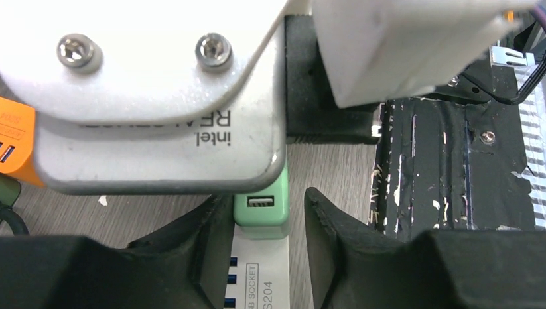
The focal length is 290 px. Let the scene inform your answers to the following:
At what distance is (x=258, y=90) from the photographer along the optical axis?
0.230ft

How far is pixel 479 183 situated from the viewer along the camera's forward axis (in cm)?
21.2

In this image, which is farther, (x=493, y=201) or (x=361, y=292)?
(x=493, y=201)

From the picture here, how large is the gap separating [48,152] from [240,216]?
0.250 feet

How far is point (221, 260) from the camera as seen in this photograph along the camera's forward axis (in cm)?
10.4

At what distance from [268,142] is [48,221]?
0.697 feet

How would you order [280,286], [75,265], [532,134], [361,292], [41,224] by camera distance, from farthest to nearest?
1. [532,134]
2. [41,224]
3. [280,286]
4. [361,292]
5. [75,265]

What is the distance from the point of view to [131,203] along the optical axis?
207 mm

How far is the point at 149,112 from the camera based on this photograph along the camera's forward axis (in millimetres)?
62

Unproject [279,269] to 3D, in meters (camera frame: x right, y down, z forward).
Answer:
(0.004, 0.071, 0.175)

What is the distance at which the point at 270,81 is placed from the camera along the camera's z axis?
71mm

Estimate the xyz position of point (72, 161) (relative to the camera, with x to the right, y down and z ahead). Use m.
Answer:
(-0.047, 0.002, 0.067)

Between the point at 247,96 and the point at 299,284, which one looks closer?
the point at 247,96

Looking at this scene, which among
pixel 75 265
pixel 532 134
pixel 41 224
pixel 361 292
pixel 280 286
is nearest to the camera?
pixel 75 265

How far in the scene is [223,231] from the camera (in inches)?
4.29

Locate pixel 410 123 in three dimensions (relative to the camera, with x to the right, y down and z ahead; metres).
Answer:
(0.114, -0.026, 0.235)

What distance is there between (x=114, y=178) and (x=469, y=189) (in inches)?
9.18

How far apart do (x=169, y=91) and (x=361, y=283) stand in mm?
55

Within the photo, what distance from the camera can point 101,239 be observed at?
0.646 ft

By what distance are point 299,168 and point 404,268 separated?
0.179m

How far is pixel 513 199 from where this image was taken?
206mm

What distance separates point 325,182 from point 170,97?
168mm

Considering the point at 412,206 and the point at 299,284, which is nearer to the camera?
the point at 299,284
